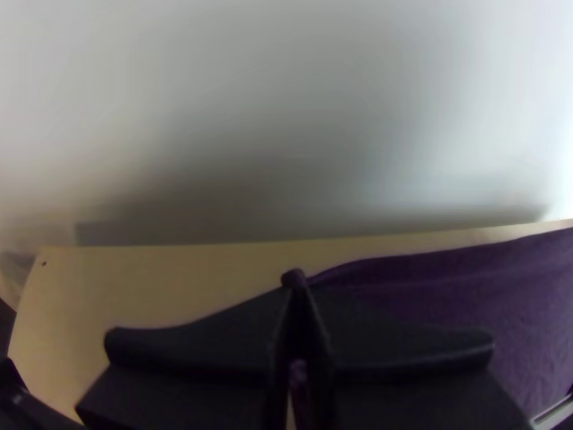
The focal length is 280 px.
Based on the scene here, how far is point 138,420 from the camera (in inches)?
1.10

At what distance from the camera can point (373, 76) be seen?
0.910ft

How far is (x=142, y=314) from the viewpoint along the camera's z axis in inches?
8.84

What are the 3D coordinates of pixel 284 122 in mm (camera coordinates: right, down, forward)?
(-3, -109, 311)

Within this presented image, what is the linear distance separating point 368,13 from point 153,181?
33.5 centimetres

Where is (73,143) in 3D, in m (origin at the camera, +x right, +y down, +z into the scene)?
(-0.293, -0.099, 0.283)

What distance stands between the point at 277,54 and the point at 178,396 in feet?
0.97

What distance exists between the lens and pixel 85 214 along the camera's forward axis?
14.36 inches

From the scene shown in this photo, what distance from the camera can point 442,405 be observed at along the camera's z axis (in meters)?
0.03

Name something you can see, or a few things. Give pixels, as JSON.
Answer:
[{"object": "shirt", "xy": [507, 303]}]

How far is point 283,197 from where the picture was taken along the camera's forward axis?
1.251ft

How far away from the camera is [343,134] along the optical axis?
0.33m

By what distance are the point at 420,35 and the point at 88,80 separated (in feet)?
1.28

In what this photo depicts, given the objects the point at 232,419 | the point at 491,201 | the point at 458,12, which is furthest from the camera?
the point at 491,201

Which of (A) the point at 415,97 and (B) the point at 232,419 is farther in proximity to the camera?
(A) the point at 415,97

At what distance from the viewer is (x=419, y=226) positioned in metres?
0.47

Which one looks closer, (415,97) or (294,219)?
(415,97)

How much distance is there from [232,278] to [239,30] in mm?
251
